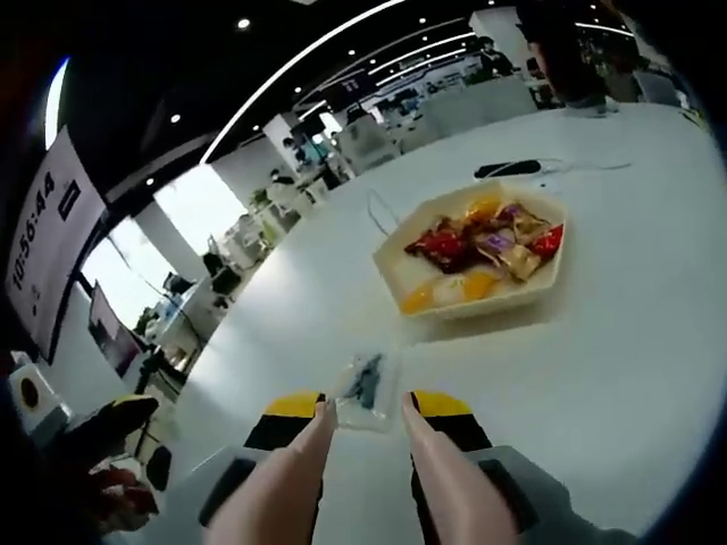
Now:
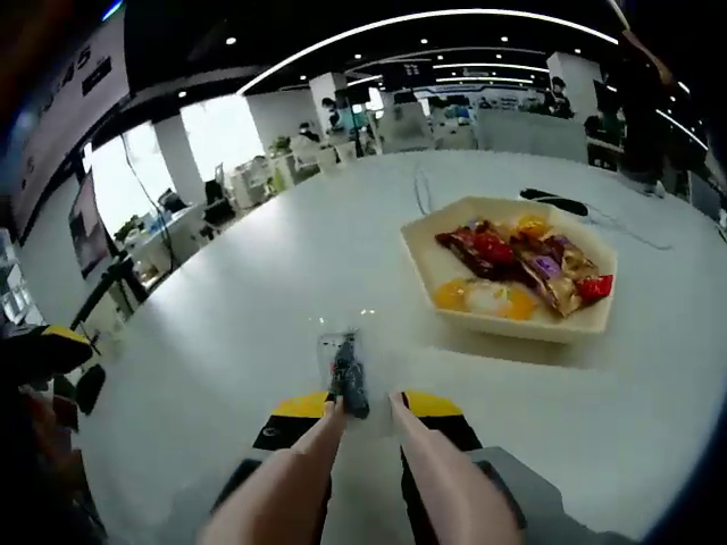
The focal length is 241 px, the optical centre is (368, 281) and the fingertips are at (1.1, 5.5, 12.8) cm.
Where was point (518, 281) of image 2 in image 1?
[479, 262]
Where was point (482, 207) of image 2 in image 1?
[438, 206]
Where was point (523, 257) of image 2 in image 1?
[476, 241]
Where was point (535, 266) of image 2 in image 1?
[487, 245]
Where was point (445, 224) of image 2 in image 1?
[409, 235]
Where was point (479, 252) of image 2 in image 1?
[438, 252]
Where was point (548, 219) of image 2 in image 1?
[496, 195]
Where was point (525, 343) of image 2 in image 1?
[495, 315]
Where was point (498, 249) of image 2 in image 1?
[449, 245]
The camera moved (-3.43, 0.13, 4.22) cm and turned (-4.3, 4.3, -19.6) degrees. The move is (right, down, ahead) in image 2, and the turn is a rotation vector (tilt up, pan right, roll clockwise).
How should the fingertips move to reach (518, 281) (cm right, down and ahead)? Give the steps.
Same point in image 1: (479, 262)
Lens distortion: too large to triangulate
Depth by eye: about 17.1 cm
Right of the camera: about 12.4 cm
Down from the camera: about -0.1 cm
From the fingertips = (right, down, depth) - fingertips = (12.4, -0.1, 17.1) - (1.1, 5.5, 12.8) = (11.3, -5.6, 4.3) cm
Would closing now pinch that exact spot? no
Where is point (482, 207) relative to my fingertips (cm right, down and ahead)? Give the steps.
Same point in image 1: (438, 206)
Lens distortion: too large to triangulate
Depth by eye: about 25.7 cm
Right of the camera: about 13.7 cm
Down from the camera: about -9.0 cm
From the fingertips = (right, down, depth) - fingertips = (13.7, -9.0, 25.7) - (1.1, 5.5, 12.8) = (12.6, -14.5, 12.9) cm
Would closing now pinch that exact spot? no
